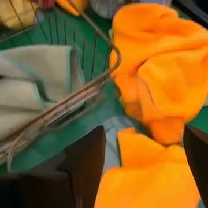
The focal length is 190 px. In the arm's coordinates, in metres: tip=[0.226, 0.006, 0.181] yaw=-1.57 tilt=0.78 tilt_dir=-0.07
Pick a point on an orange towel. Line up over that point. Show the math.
Orange towel: pixel (148, 179)
Going straight down, the gripper lands at: (128, 164)
Offset right in the image ≈ 0.018 m
Offset up in the image ≈ -0.020 m
Image right, in the arm's axes = (cos(yaw), sin(yaw)) = (cos(-1.57), sin(-1.57)) = (0.001, -1.000)
Image up, in the arm's axes = (-sin(yaw), cos(yaw)) = (1.000, 0.001)
Move = offset right × image right + offset up × image up = 0.018 × (0.001, -1.000) + (-0.020) × (1.000, 0.001) = (-0.020, -0.018) m
New position = tip + move = (0.226, 0.006) + (-0.020, -0.018) = (0.206, -0.012) m
Distance to move = √((-0.020)² + (-0.018)²) = 0.027 m
Lined up before moving (within 0.02 m)? 0.027 ≥ 0.02, so no
